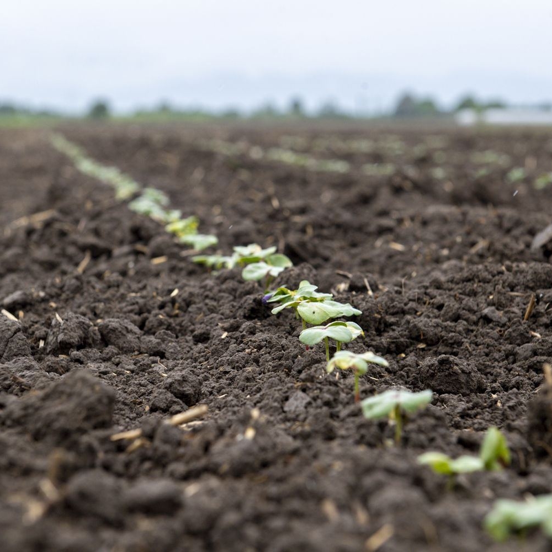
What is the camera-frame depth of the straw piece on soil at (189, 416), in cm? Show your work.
Edge pixels: (166, 423), (208, 406)
True size across the line of sight ≈ 15.9 cm
Size in the image = √((208 - 166)² + (423 - 406)²) = 45 px
Focal length ≈ 670 px
Distance from the camera = focal length · true size / size in the image = 670 · 15.9 / 45 = 236.7 cm
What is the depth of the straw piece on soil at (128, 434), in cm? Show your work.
Edge pixels: (110, 438), (142, 432)
True size across the line of sight ≈ 11.2 cm
Size in the image = √((142 - 110)² + (438 - 432)²) = 33 px
Distance from the camera = focal length · true size / size in the image = 670 · 11.2 / 33 = 227.4 cm
